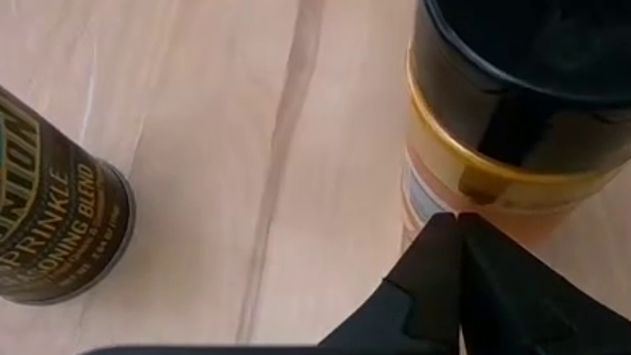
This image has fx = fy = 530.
Operator: Not the pixel distance, the real one: how far is point (521,339) from point (289,36)? (Unit: centimetres)
Robot: 16.2 centimetres
Operator: What's the depth to point (184,320)? (Unit: centimetres)
Robot: 16.9 centimetres
Operator: Work out which of point (521,339) and point (104,255) is closer to the camera.
Robot: point (521,339)
Operator: the depth at point (555,245)? (Unit: centimetres)
Robot: 15.9 centimetres
Operator: the depth at point (596,136)? (Unit: centimetres)
Robot: 6.5 centimetres
Operator: In terms of distance from the camera, does point (289,36) exceed point (615,133)? Return a boolean.
Robot: true
Operator: How long would a straight line from point (555,245) to point (104,255) be? (Unit: centimetres)
Robot: 14.0 centimetres
